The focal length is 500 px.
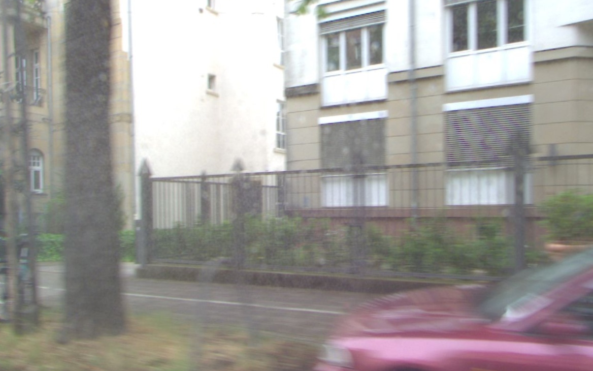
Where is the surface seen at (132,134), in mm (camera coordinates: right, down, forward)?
(-6459, -1885, 19826)

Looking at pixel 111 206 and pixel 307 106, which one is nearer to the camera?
pixel 111 206

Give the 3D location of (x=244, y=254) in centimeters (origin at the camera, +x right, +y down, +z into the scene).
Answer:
(-98, 126, 939)

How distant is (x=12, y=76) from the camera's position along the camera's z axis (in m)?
5.76

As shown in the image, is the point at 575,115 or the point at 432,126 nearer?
the point at 575,115

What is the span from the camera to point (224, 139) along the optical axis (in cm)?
2466

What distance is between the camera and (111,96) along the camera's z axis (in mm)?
5525

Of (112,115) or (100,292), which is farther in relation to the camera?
(112,115)

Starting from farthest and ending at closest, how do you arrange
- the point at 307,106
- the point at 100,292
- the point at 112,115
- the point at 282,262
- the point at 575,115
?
the point at 307,106, the point at 575,115, the point at 282,262, the point at 112,115, the point at 100,292

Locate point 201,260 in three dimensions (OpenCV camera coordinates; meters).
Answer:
(-1.92, 1.46, 10.05)

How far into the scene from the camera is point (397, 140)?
1400cm

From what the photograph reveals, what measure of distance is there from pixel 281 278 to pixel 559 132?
782cm

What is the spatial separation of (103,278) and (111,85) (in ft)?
6.60

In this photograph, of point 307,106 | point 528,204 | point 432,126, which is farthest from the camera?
point 307,106

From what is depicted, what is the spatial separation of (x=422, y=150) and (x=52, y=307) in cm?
994

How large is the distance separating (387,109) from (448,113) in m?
1.70

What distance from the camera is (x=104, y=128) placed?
5.33 meters

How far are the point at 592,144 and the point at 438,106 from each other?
12.4 feet

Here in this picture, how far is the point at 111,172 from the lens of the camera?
541 centimetres

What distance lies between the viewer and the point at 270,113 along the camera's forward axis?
77.7 feet

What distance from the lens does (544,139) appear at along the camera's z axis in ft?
39.7

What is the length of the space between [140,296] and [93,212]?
3.44m

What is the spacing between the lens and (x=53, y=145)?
21.8 meters
